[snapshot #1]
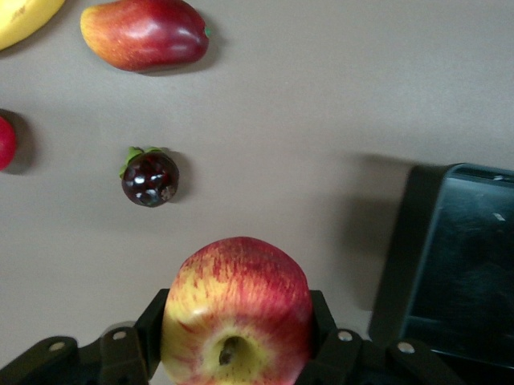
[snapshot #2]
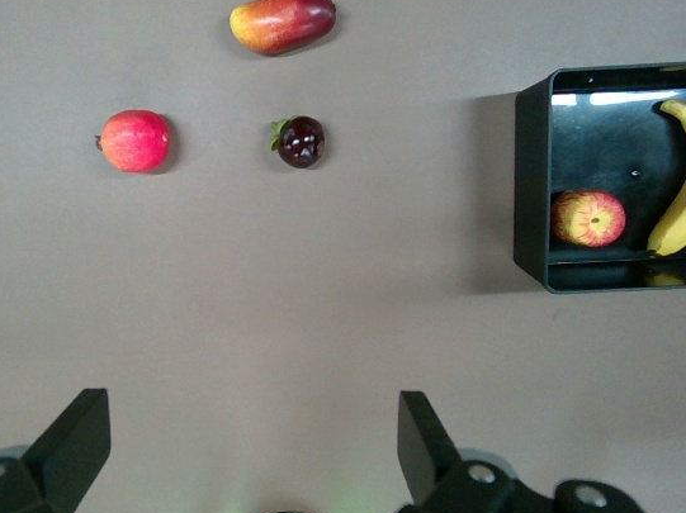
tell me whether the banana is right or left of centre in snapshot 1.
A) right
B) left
B
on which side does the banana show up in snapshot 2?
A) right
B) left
A
